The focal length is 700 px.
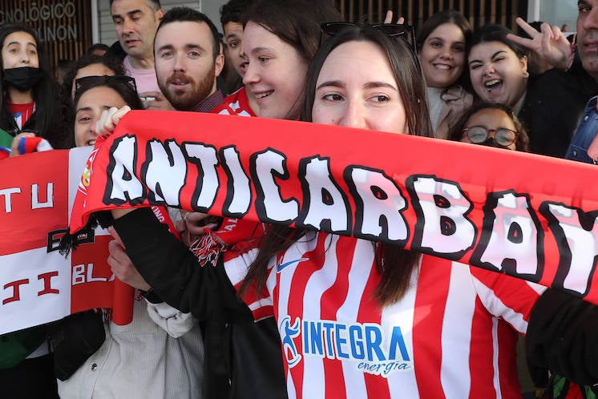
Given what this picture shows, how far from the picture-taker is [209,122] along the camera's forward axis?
1.59 meters

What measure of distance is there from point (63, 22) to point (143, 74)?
6100 mm

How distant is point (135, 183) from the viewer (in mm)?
1671

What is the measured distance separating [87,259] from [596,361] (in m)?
1.61

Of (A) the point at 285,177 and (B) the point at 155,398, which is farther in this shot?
(B) the point at 155,398

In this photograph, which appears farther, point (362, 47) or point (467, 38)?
point (467, 38)

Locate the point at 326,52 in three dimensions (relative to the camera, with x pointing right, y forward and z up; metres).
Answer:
(0.06, 1.63, 0.34)

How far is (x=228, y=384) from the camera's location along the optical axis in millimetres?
1866

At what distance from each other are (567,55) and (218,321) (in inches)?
75.2

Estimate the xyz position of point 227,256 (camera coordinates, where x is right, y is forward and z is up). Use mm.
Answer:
(-186, 1786, -148)

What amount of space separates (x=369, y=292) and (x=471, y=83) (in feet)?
7.59

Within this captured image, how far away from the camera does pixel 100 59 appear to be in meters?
3.16

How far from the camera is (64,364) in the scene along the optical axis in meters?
2.19

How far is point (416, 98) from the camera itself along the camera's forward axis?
1639mm

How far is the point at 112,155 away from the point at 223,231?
370 millimetres

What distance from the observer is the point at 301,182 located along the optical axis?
144 centimetres

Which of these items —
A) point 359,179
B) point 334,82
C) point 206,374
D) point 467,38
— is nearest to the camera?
point 359,179

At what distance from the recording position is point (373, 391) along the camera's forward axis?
141 centimetres

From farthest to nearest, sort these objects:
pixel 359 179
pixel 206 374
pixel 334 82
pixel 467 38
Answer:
pixel 467 38, pixel 206 374, pixel 334 82, pixel 359 179

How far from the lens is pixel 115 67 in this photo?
3289 millimetres

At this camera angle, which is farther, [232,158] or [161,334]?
[161,334]

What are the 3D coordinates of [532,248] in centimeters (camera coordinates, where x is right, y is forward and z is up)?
(39, 119, -8)

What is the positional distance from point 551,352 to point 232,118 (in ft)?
2.65
